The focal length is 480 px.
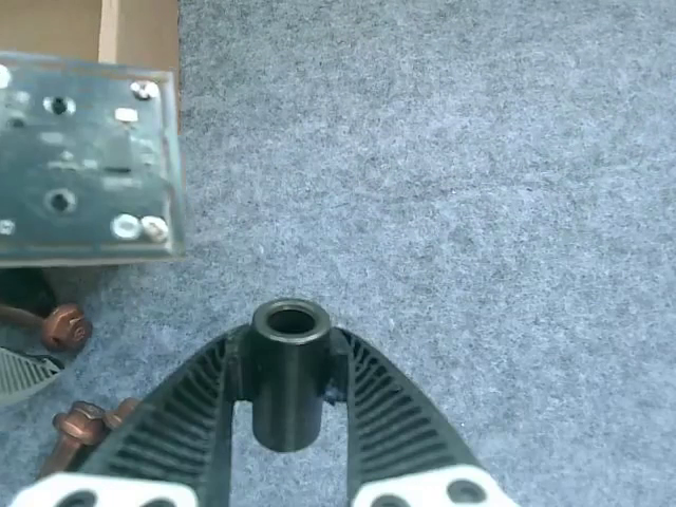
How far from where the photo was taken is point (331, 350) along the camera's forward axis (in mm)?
115

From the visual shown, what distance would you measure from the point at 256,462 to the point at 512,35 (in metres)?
0.224

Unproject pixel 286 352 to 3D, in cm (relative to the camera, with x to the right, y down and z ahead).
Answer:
(-1.0, 2.4, 10.8)

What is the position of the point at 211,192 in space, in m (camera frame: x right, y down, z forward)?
(-0.053, -0.024, 0.215)

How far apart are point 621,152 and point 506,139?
0.049 m

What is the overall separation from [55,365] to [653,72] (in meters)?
0.288

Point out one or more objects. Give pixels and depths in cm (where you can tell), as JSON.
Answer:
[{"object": "circuit board", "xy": [85, 158]}, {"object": "black sleeve", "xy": [287, 380], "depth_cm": 11.1}]

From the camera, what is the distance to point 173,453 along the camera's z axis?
81 mm

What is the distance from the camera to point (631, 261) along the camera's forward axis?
19.4 centimetres

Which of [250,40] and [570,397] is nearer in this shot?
[570,397]

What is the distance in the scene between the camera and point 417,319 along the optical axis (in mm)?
191

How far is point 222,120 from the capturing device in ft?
0.748

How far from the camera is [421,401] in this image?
3.70 inches

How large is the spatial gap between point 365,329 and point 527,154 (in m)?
0.106

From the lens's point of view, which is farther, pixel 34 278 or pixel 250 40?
pixel 250 40

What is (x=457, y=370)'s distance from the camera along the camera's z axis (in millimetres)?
184

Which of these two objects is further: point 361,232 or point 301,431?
point 361,232

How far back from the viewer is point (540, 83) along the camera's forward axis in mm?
226
